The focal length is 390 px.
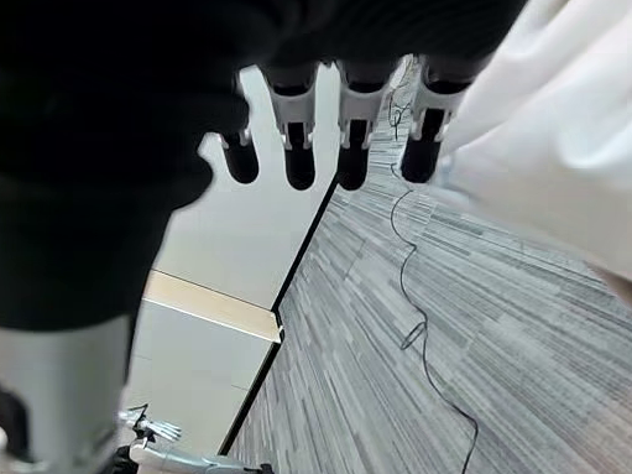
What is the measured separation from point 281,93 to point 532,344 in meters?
0.84

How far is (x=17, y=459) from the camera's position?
0.246 feet

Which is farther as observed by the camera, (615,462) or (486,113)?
(615,462)

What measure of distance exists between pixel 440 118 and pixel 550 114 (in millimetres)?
53

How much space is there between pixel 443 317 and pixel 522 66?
3.075 feet

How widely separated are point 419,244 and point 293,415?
3.003ft

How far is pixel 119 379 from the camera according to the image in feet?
0.26

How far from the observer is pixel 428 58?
0.305 ft

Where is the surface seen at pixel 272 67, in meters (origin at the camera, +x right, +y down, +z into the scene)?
(-0.011, -0.043, 0.101)

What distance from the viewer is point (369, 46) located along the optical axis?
8.0 centimetres

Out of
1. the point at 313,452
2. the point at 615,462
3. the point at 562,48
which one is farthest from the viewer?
the point at 313,452

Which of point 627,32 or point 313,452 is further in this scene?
point 313,452

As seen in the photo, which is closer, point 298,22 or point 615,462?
point 298,22

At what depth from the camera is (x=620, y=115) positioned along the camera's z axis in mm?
142

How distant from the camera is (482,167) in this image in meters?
0.20

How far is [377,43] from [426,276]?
3.823 ft

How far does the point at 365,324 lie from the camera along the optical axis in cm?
139.1

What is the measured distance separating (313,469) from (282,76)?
1.48 m

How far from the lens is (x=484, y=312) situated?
0.94 metres

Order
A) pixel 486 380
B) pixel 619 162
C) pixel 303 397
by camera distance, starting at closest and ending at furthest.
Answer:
1. pixel 619 162
2. pixel 486 380
3. pixel 303 397

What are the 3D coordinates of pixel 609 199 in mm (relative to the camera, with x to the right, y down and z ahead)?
(101, -13, 142)

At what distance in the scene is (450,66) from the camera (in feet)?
0.31

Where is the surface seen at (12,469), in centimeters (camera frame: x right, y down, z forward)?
(-6.3, 4.8, 7.6)
